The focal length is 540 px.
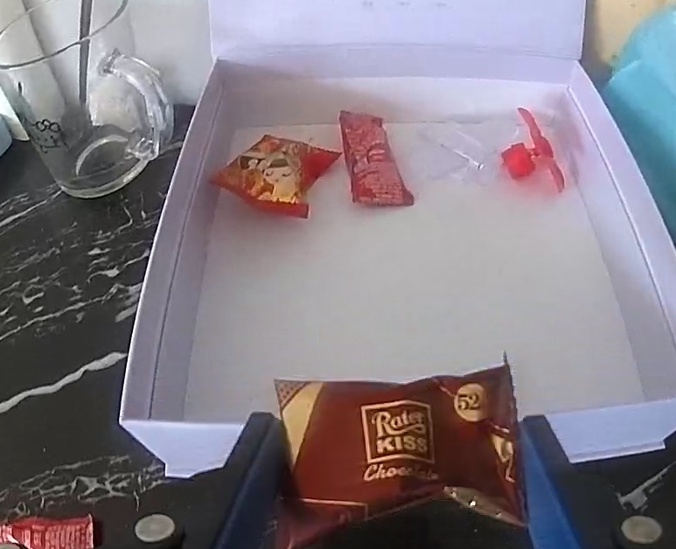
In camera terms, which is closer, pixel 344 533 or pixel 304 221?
pixel 344 533

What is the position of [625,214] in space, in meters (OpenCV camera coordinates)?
(0.146, -0.031, 0.245)

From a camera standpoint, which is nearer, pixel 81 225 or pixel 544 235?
pixel 544 235

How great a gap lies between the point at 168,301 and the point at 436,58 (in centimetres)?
20.5

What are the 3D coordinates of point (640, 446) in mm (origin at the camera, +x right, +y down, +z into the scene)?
(133, 77, 203)

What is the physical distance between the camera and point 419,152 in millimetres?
320

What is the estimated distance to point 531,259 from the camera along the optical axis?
0.890 feet

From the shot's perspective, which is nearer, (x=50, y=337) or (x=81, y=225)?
(x=50, y=337)

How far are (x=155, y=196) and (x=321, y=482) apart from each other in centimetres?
25.0

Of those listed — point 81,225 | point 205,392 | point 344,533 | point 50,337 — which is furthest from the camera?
point 81,225

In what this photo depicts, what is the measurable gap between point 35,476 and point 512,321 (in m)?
0.245

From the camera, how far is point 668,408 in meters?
0.168

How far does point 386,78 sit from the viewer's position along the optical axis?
0.311m

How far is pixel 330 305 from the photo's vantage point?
0.852 ft

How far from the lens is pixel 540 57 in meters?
0.293

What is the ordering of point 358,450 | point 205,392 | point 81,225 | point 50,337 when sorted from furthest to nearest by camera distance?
point 81,225, point 50,337, point 205,392, point 358,450

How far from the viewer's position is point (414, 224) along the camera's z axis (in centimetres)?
28.7

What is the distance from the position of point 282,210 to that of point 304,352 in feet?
0.242

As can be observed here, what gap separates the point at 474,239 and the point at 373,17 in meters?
0.141

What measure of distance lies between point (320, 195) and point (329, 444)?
205 millimetres

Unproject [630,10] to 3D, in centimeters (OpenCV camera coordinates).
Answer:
(17.7, -16.8, 27.0)

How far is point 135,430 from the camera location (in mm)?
175

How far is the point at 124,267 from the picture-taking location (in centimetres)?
28.4
